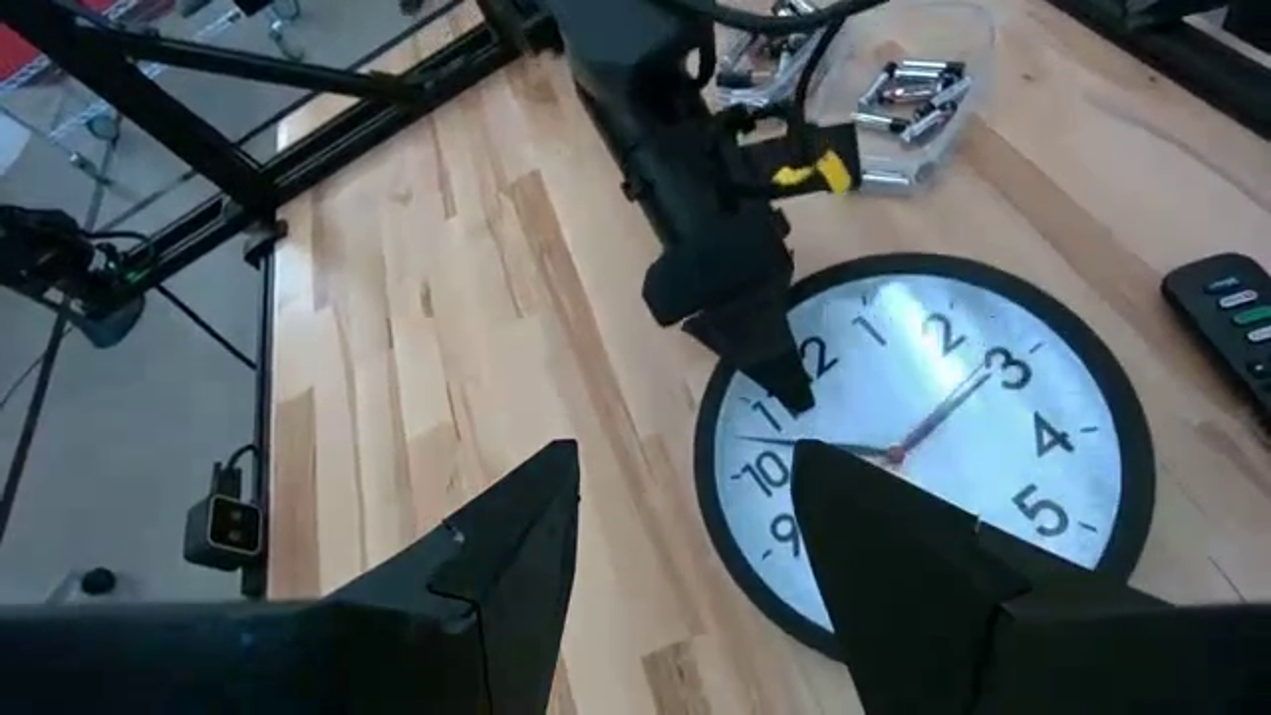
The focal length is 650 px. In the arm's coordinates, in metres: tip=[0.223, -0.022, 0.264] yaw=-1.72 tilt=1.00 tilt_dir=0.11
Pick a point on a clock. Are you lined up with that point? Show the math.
Clock: pixel (974, 390)
Going straight down, the gripper lands at: (854, 675)
Offset right in the picture ≈ 0.081 m
Offset up in the picture ≈ 0.109 m
Picture right, in the arm's axes = (cos(yaw), sin(yaw)) = (cos(-1.72), sin(-1.72)) = (-0.149, -0.989)
Picture up, in the arm's axes = (-sin(yaw), cos(yaw)) = (0.989, -0.149)
Move = offset right * picture right + offset up * picture up = 0.081 * (-0.149, -0.989) + 0.109 * (0.989, -0.149) = (0.096, -0.096) m
Goal = tip + move = (0.223, -0.022) + (0.096, -0.096) = (0.319, -0.118) m
Distance to move = sqrt(0.096^2 + (-0.096)^2) = 0.136 m
Lined up (within 0.02 m)? 0.136 >= 0.02, so no
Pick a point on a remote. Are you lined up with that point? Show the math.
Remote: pixel (1216, 290)
Going straight down, the gripper lands at: (854, 675)
Offset right in the picture ≈ 0.208 m
Offset up in the picture ≈ 0.161 m
Picture right, in the arm's axes = (cos(yaw), sin(yaw)) = (cos(-1.72), sin(-1.72)) = (-0.149, -0.989)
Picture up, in the arm's axes = (-sin(yaw), cos(yaw)) = (0.989, -0.149)
Move = offset right * picture right + offset up * picture up = 0.208 * (-0.149, -0.989) + 0.161 * (0.989, -0.149) = (0.128, -0.230) m
Goal = tip + move = (0.223, -0.022) + (0.128, -0.230) = (0.351, -0.252) m
Distance to move = sqrt(0.128^2 + (-0.230)^2) = 0.263 m
Lined up (within 0.02 m)? 0.263 >= 0.02, so no
